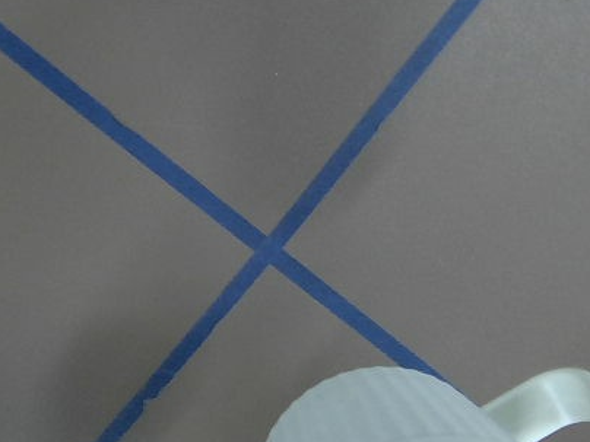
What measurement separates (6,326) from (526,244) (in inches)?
10.53

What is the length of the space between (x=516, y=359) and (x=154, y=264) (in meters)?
0.200

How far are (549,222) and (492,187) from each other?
0.037 m

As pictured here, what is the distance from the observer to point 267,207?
337 millimetres

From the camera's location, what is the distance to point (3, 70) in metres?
0.305

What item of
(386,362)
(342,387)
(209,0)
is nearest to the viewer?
(342,387)

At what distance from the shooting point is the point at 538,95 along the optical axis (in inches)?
13.82

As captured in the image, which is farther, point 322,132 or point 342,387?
point 322,132

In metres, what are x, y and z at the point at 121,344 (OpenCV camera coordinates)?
(-0.087, 0.063, 0.335)

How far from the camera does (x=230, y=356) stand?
1.134 feet

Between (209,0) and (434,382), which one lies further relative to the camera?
(209,0)

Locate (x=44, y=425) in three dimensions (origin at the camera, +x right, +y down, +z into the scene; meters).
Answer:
(-0.129, 0.105, 0.334)

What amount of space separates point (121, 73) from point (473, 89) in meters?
0.169

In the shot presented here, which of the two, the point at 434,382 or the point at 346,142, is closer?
the point at 434,382

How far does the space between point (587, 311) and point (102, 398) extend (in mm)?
261

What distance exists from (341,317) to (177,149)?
11.9 cm

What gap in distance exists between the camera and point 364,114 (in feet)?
1.107

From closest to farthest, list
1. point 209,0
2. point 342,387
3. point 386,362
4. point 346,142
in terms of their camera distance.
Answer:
point 342,387
point 209,0
point 346,142
point 386,362

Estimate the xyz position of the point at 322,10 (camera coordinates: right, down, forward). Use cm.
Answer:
(1.2, -9.7, 32.6)

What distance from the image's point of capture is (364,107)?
33.7cm

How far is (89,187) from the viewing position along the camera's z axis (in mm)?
320

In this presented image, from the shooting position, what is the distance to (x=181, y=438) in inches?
13.72

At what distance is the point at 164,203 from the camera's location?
32.7 centimetres
